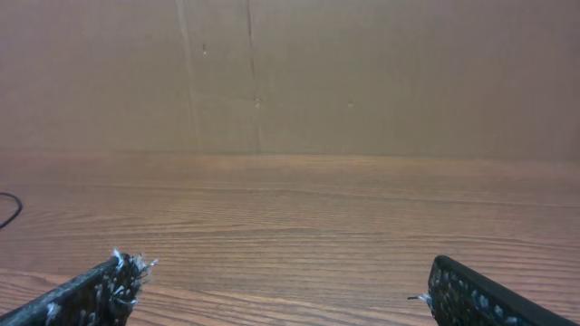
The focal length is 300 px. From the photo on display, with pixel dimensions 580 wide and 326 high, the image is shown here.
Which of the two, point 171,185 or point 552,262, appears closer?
point 552,262

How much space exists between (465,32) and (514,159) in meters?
0.266

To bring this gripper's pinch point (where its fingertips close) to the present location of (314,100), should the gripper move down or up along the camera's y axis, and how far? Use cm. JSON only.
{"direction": "up", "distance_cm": 15.8}

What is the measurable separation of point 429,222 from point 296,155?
0.312 m

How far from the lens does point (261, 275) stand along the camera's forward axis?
337 mm

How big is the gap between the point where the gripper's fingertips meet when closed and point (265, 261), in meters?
0.278

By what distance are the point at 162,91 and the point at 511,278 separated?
26.46 inches

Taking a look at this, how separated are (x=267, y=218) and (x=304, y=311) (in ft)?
0.544

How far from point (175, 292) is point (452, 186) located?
17.63 inches

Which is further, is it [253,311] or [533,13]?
[533,13]

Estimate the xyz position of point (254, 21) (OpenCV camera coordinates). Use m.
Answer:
(-0.063, -0.267, 0.556)

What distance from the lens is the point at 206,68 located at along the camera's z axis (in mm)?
607

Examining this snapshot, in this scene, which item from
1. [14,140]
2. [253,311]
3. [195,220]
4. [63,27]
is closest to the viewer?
[253,311]

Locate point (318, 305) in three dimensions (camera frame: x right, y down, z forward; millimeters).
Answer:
(32, 146, 296)

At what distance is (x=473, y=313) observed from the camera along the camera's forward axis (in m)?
0.075

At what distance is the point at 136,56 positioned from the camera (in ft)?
2.037

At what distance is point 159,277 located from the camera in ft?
1.123

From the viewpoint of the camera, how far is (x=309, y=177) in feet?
1.801

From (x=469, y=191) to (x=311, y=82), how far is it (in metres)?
0.341

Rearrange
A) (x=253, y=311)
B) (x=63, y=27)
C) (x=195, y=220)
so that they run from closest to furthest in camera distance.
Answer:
(x=253, y=311) < (x=195, y=220) < (x=63, y=27)

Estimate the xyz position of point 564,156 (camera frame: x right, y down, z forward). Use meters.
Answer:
(0.533, -0.011, 0.561)

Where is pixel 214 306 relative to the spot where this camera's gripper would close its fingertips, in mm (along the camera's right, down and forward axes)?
(-75, 115, 207)

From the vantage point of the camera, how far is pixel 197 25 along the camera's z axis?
57.6 centimetres

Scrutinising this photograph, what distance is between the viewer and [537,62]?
50.7 cm

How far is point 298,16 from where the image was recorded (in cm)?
54.1

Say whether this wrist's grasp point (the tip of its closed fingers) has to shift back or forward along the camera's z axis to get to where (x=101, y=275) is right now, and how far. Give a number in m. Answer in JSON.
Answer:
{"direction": "back", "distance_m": 0.018}

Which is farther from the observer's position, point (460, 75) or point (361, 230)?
point (460, 75)
